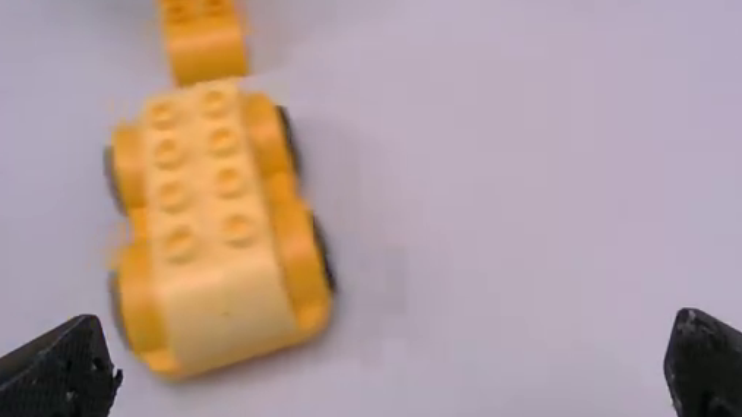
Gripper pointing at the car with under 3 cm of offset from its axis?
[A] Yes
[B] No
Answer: [B]
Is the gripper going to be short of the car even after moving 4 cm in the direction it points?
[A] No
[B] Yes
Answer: [B]
